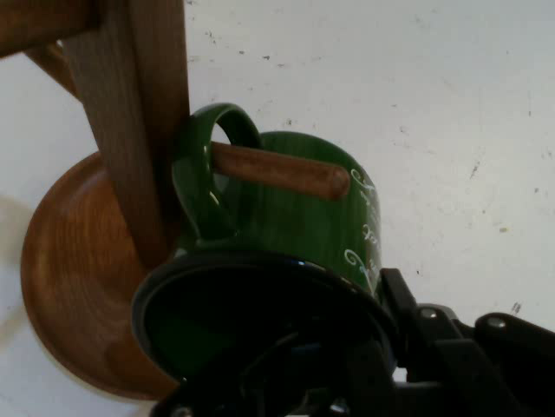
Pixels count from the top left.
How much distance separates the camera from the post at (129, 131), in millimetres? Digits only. 148
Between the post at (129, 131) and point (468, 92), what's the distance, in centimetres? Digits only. 31.2
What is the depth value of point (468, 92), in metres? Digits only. 0.392
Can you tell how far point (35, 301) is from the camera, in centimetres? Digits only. 26.7
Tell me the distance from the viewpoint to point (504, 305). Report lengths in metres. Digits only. 0.324
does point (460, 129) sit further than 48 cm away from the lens Nope.
